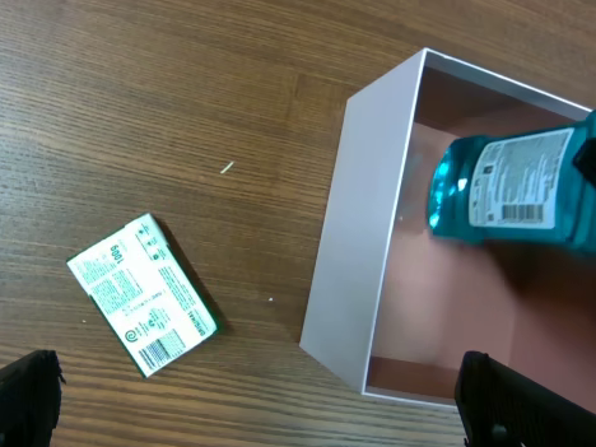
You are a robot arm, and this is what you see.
[request] After a quarter turn to the left, which edge would the box at (x=419, y=299) be closer to, the top or bottom?
[reply] Top
[request] Judged from the camera's view, is the sentence 'the bottle at (x=512, y=192) is not on the gripper's right' true or false?
[reply] False
